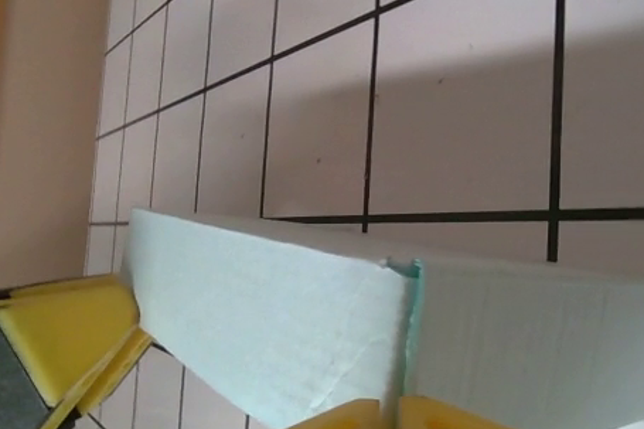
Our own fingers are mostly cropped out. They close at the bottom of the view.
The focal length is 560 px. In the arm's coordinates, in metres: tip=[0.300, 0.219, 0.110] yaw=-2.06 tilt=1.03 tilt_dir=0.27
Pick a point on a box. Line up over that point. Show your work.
Box: pixel (537, 343)
Going straight down, the gripper lands at: (549, 403)
Error right in the image ≈ 0.006 m, ignoring height (the point only appears left of the landing spot because of the viewpoint)
Error up in the image ≈ 0.014 m
Image right, in the arm's axes = (cos(yaw), sin(yaw)) = (cos(-2.06), sin(-2.06)) = (-0.470, -0.883)
Image up, in the arm's axes = (-sin(yaw), cos(yaw)) = (0.883, -0.470)
Move = error right * image right + error up * image up = 0.006 * (-0.470, -0.883) + 0.014 * (0.883, -0.470) = (0.010, -0.012) m
Target = tip + move = (0.300, 0.219) + (0.010, -0.012) = (0.310, 0.207) m
Distance to move = sqrt(0.010^2 + (-0.012)^2) = 0.016 m
Lined up already (within 0.02 m)? 0.016 < 0.02, so yes
